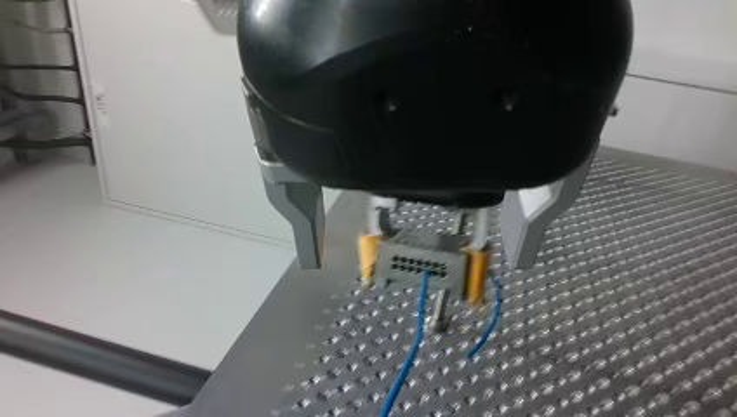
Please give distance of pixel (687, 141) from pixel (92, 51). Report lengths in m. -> approximately 1.569 m
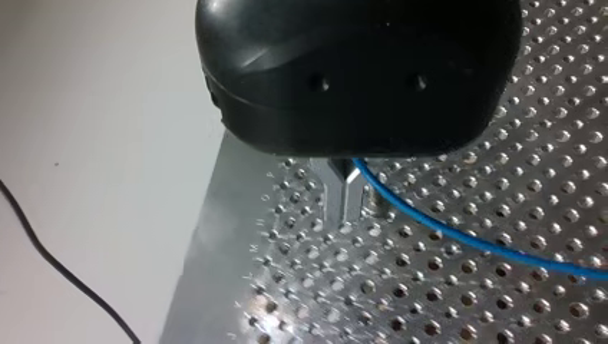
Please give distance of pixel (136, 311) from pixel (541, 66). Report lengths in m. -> approximately 0.344 m
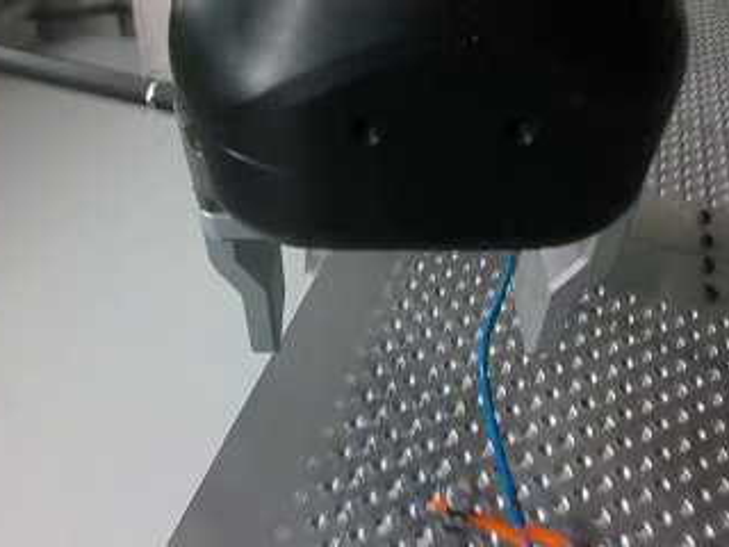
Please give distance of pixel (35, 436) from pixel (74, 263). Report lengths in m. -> approximately 0.446 m
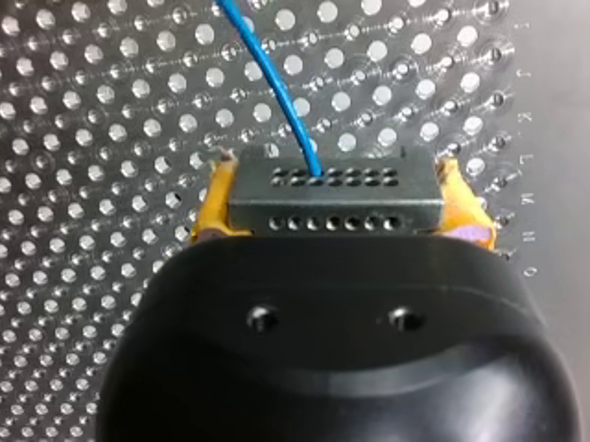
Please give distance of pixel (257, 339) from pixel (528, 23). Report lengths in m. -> approximately 0.220 m
